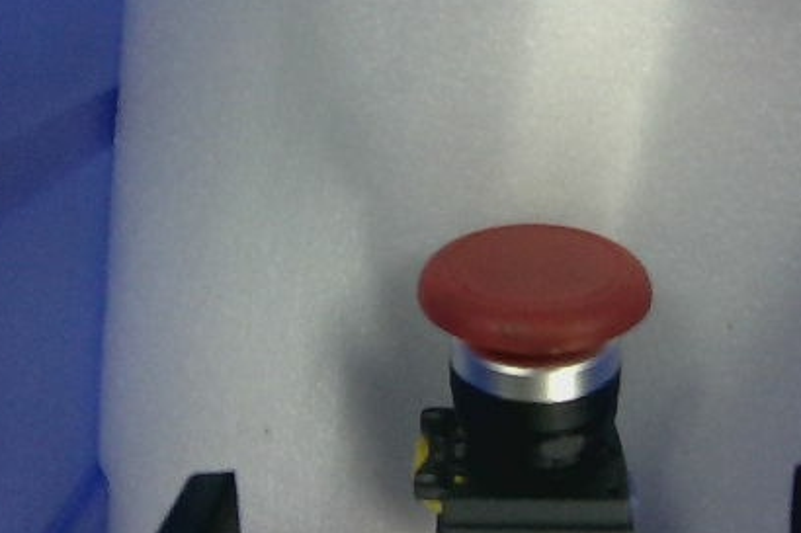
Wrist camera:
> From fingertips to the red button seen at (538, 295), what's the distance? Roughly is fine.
Close to 4cm.
